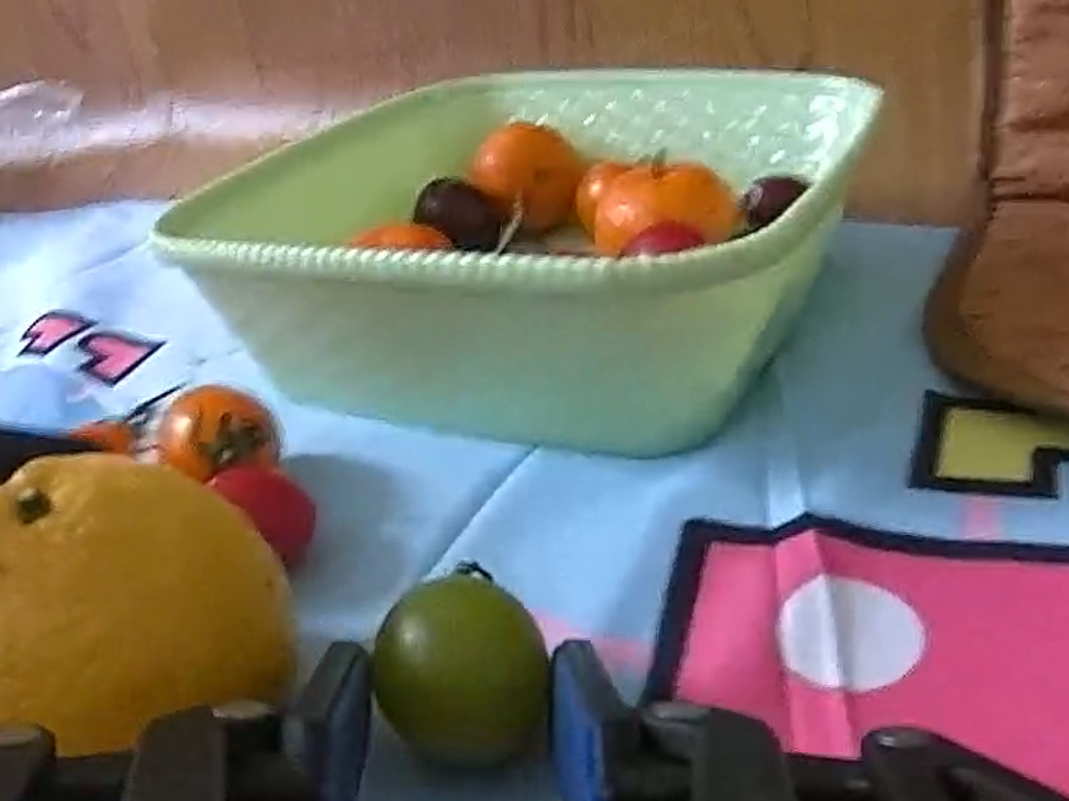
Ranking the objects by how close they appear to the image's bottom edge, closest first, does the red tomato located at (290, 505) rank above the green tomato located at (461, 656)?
no
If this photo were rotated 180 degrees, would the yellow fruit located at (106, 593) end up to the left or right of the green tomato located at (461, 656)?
right
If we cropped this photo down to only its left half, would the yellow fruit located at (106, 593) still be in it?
yes
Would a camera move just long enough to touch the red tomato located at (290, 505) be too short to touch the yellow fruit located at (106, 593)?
no
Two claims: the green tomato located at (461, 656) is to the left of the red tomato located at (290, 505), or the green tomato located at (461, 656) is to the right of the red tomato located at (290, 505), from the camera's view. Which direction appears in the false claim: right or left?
left
